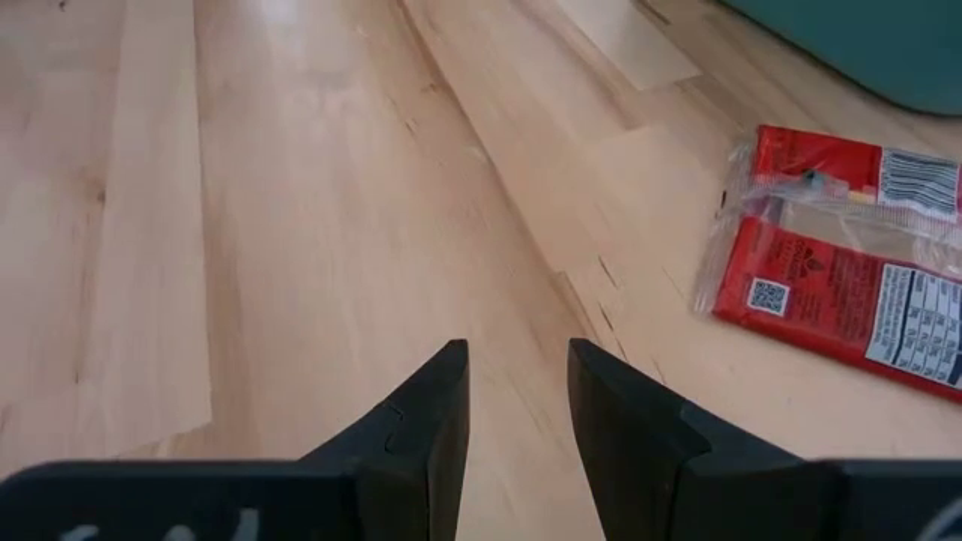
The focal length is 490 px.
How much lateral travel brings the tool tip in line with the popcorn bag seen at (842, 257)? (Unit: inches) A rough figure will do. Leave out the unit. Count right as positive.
5
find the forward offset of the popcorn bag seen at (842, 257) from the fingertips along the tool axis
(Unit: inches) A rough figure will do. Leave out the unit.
3
